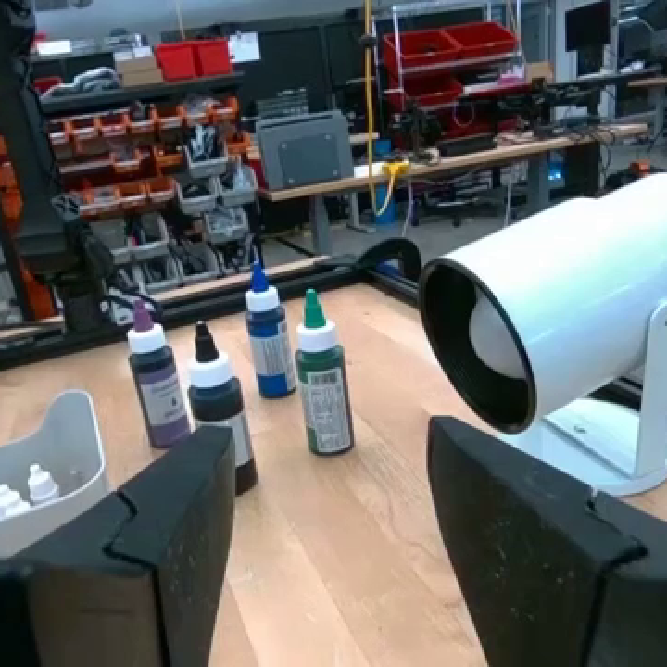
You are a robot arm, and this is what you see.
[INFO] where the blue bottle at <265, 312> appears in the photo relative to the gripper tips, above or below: above
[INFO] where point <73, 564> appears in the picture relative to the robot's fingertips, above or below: below
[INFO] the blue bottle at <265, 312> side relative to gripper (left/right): left
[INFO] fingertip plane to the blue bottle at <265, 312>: 390 millimetres
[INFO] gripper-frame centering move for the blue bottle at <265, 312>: 19 millimetres to the left and 105 millimetres down
